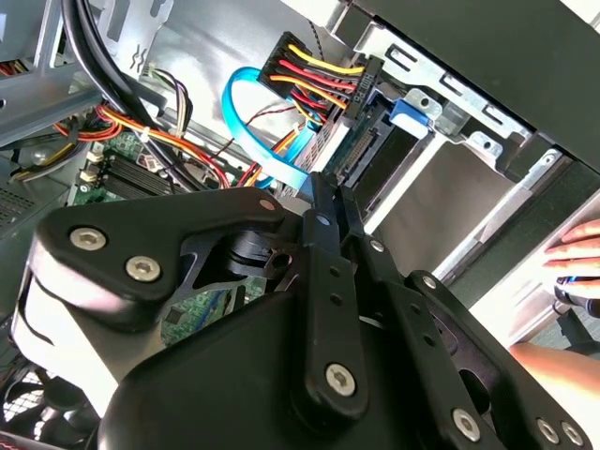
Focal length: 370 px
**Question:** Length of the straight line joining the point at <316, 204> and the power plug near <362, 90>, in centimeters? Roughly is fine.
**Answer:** 4

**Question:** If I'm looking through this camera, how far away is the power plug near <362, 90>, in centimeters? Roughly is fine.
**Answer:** 13

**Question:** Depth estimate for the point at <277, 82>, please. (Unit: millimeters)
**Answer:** 158

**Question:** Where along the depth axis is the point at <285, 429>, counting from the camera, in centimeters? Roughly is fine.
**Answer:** 6

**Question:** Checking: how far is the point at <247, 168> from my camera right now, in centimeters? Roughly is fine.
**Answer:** 34

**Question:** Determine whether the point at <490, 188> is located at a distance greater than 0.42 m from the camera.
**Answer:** no

